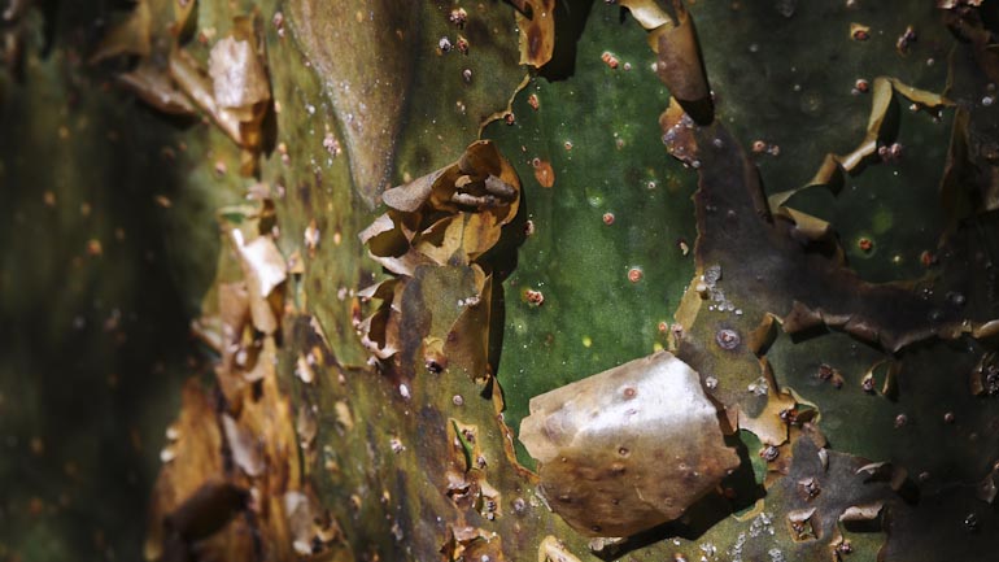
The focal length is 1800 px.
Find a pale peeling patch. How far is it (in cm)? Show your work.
Pixel: (627, 445)
Opposite edges: (541, 466), (720, 427)
Apparent span = √((720 - 541)² + (466 - 427)²) = 183 px
True span ≈ 4.8 cm
Distance from the camera = focal length × true span / apparent span = 1800 × 4.8 / 183 = 47.2 cm
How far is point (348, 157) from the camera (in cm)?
53.9
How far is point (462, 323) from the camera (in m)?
0.506
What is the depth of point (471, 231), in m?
0.499
